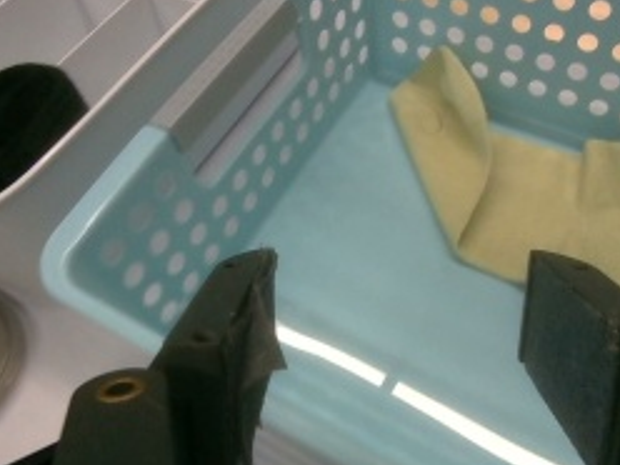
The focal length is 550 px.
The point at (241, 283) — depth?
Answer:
Roughly 9.0 centimetres
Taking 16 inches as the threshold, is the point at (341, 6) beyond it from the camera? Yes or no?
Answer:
No
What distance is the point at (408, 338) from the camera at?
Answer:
Roughly 22.4 centimetres
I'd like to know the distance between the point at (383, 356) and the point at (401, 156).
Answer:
Roughly 10.5 centimetres
